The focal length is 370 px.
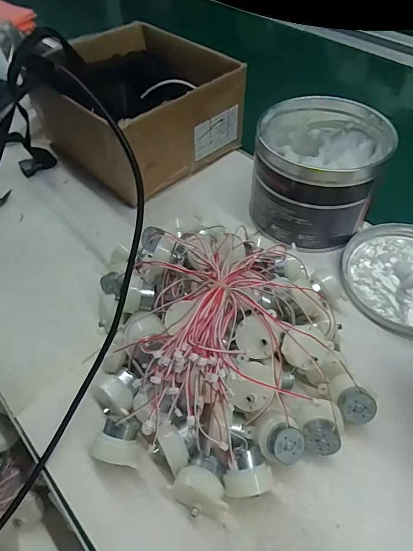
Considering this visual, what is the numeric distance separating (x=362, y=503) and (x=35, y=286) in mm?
330

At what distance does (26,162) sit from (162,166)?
0.21 metres

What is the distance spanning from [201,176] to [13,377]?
1.025 feet

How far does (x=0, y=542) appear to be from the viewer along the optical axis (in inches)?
14.02

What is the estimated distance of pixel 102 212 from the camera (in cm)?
44.0

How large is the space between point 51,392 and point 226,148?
35.4 cm

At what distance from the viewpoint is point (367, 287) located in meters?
0.36

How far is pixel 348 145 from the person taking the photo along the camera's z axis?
407mm

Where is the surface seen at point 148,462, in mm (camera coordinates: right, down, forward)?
(-41, 134, 267)

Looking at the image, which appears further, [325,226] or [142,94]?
[142,94]

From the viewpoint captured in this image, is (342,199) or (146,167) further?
(146,167)

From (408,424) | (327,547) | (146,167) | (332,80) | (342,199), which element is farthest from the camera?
(332,80)

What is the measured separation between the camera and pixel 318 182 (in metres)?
0.35

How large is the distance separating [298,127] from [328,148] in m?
0.04

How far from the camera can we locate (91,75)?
1.633 ft

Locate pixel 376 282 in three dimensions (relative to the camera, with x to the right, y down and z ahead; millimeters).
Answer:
(168, 7, 367)

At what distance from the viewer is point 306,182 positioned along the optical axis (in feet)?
1.17

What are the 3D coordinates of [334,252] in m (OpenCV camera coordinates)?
(0.131, -0.023, 0.381)

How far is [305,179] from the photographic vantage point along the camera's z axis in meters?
0.35

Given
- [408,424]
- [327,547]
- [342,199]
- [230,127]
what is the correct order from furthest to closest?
[230,127] → [342,199] → [408,424] → [327,547]

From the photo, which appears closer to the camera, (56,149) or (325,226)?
(325,226)

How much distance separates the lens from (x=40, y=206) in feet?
1.49

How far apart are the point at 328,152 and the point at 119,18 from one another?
130.4 cm
